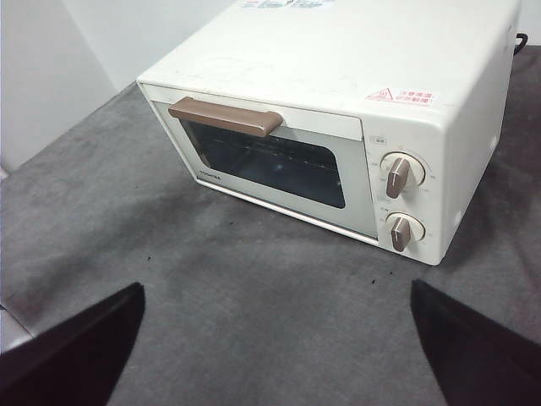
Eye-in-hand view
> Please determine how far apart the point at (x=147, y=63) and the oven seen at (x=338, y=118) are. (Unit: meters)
About 0.966m.
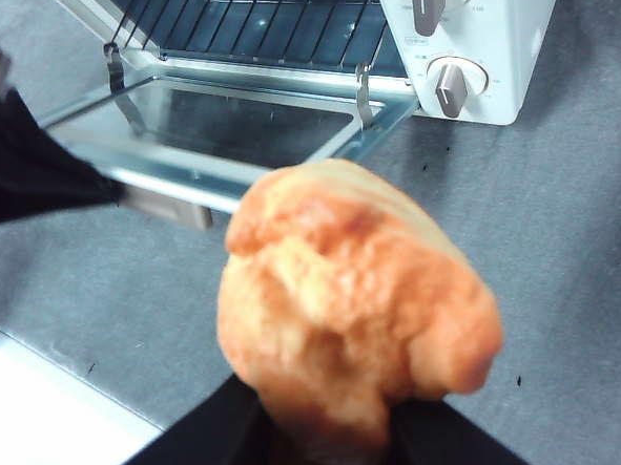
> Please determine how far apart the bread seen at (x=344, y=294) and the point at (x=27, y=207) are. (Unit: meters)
About 0.249m.
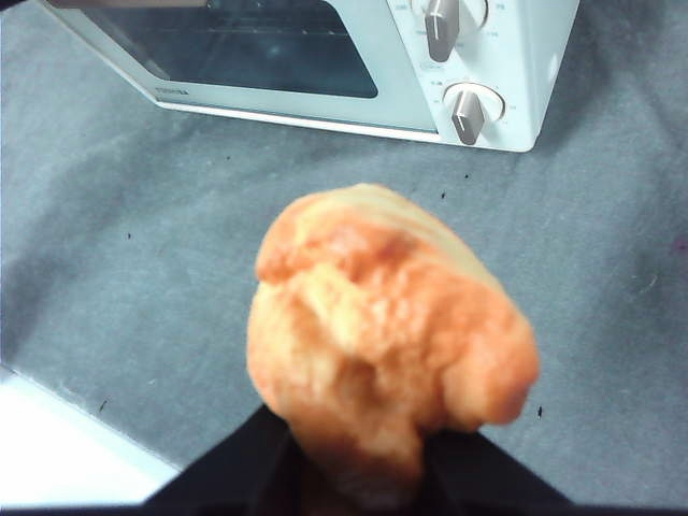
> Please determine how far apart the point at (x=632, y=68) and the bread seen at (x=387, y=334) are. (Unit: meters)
About 0.356m.
